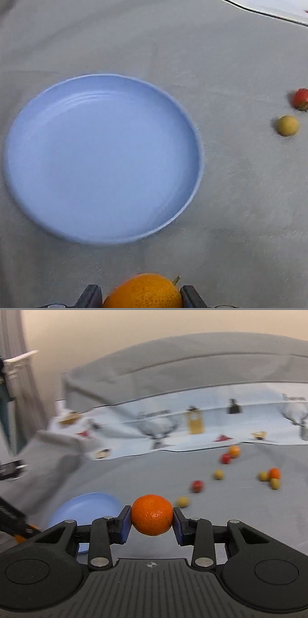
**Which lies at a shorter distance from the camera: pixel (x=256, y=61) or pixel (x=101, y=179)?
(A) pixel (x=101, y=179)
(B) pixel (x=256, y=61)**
A

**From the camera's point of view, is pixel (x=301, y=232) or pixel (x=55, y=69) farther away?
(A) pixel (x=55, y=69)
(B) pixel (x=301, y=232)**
A

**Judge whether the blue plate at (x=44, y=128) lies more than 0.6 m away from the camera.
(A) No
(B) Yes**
A

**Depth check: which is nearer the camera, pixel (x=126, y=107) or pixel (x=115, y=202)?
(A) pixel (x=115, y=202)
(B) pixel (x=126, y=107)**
A

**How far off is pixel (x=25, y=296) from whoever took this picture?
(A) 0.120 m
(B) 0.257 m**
B

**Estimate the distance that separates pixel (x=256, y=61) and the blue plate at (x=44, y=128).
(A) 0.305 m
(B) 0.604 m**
A

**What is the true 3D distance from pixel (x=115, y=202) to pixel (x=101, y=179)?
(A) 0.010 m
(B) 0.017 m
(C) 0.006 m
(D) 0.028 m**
D

